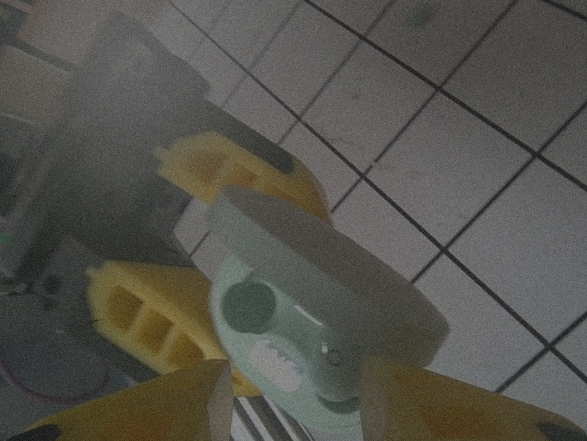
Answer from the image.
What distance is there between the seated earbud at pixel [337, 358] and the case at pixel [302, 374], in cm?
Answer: Roughly 1.3 centimetres.
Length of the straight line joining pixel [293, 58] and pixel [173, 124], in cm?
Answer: Roughly 37.8 centimetres.
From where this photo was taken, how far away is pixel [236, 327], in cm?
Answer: Roughly 12.2 centimetres.
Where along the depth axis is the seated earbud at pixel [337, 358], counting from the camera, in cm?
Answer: Roughly 10.8 centimetres.
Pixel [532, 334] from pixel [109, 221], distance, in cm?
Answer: Roughly 30.0 centimetres.
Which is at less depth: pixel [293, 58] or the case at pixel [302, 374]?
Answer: The case at pixel [302, 374].
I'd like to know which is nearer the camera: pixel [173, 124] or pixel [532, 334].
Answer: Pixel [173, 124].
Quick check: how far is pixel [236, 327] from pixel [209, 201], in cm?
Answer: Roughly 3.7 centimetres.
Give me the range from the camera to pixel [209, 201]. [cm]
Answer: Roughly 12.4 centimetres.
